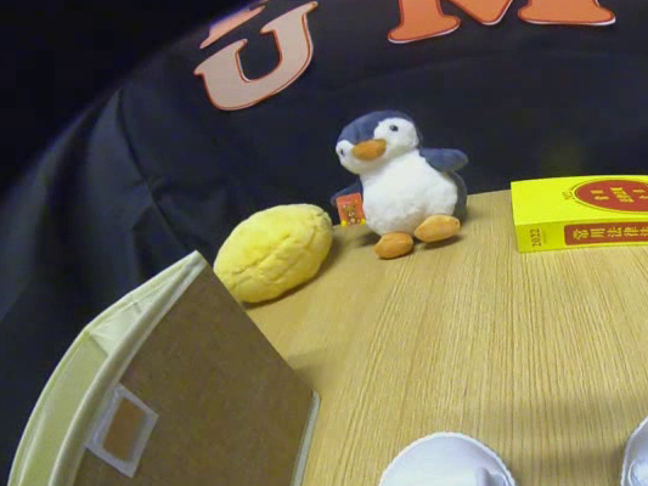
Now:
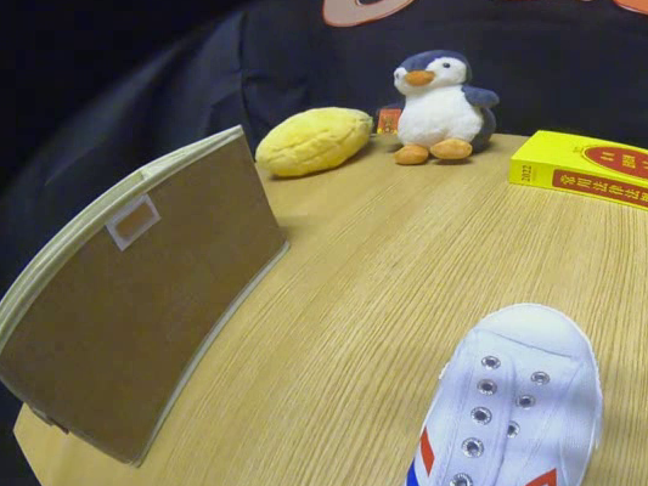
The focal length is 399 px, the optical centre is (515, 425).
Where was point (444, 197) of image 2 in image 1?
[463, 289]
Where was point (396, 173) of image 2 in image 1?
[387, 270]
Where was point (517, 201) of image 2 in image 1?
[542, 273]
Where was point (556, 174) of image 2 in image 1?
[567, 231]
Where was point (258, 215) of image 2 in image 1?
[272, 370]
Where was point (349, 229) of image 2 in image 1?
[381, 353]
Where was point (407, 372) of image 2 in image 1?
out of view
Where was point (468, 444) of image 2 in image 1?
out of view
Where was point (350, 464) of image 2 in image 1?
out of view
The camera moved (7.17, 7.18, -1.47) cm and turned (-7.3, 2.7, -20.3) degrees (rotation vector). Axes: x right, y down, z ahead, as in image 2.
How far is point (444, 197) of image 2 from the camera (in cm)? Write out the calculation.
Match in image 1: (463, 289)
Lens distortion: too large to triangulate
Depth by eye ≈ 35.6 cm
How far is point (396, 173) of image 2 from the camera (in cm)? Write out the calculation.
Match in image 1: (387, 270)
Lens distortion: too large to triangulate
Depth by eye ≈ 38.9 cm
